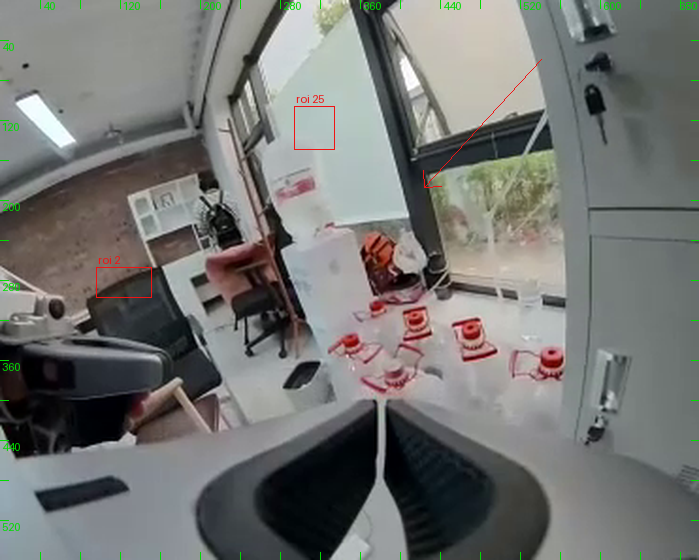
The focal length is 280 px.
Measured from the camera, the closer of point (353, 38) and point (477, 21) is point (477, 21).
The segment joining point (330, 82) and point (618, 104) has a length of 1.90 m.
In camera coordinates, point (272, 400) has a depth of 1.70 m.
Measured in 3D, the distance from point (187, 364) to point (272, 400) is 0.55 m.
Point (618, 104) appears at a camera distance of 0.16 m.
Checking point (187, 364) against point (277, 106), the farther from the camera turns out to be point (277, 106).
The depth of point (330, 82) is 1.63 m.
